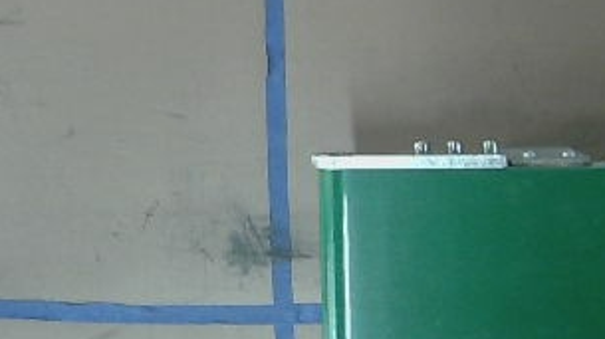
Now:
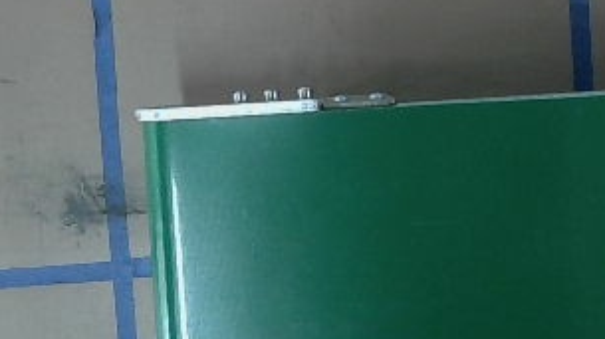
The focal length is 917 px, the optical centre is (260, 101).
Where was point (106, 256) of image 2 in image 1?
[268, 299]
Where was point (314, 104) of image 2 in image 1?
[501, 159]
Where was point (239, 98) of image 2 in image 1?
[420, 148]
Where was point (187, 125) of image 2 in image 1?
[365, 175]
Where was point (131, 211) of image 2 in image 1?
[296, 254]
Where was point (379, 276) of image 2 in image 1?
out of view
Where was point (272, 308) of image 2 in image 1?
out of view
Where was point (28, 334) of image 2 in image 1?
out of view
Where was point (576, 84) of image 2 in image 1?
out of view
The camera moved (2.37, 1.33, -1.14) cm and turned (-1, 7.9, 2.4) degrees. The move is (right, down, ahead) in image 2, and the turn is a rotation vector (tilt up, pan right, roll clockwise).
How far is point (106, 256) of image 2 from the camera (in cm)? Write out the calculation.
In image 1: (268, 299)
Lens distortion: small
Corrected for the turn = (268, 299) rotated by (1, -7.9, -2.4) degrees = (149, 286)
Shift in x = 149 - 106 = 43 px
Pixels from centre = 149 - 260 = -111 px
Depth = (focal length * move right - pixels from centre * move ahead) / shift = (917 * 2.37 - (-111) * (-1.14)) / 43 = (2173.29 - 126.54) / 43 = 2046.75 / 43 = 47.6 cm
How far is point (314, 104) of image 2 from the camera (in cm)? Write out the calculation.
In image 1: (501, 159)
Lens distortion: small
Corrected for the turn = (501, 159) rotated by (1, -7.9, -2.4) degrees = (371, 134)
Shift in x = 371 - 314 = 57 px
Pixels from centre = 371 - 260 = 111 px
Depth = (focal length * move right - pixels from centre * move ahead) / shift = (917 * 2.37 - 111 * (-1.14)) / 57 = (2173.29 - (-126.54)) / 57 = 2299.83 / 57 = 40.3 cm
